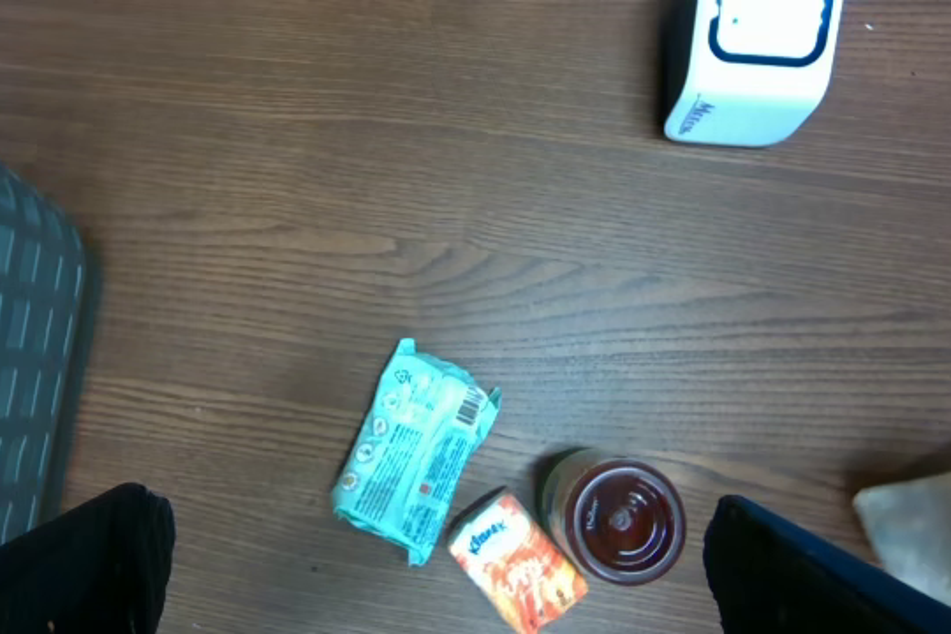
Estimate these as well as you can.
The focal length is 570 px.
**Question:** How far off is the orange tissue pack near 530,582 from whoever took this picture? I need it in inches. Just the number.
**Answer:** 13.5

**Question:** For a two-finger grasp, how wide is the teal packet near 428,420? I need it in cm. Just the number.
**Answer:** 6.9

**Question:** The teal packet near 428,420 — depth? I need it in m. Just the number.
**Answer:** 0.365

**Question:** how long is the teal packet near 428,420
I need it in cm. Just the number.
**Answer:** 11.4

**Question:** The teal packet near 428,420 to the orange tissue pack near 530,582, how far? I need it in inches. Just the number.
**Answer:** 4.5

